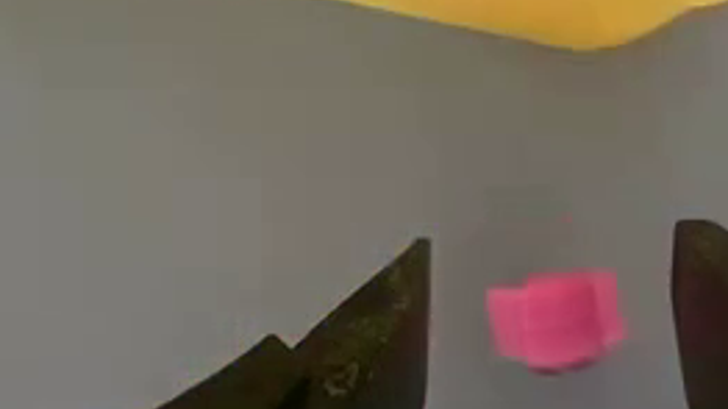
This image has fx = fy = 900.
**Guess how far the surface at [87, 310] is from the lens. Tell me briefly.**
About 15.3 centimeters from the camera.

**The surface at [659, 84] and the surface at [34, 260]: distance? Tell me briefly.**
Estimated: 10.9 centimeters.

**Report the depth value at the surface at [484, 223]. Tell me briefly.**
Roughly 15.1 centimeters.

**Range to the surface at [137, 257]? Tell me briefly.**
Close to 15.4 centimeters.

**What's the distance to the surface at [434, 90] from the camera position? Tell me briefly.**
Close to 15.4 centimeters.

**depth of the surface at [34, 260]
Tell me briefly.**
Close to 15.5 centimeters.

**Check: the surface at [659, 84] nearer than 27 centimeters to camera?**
Yes

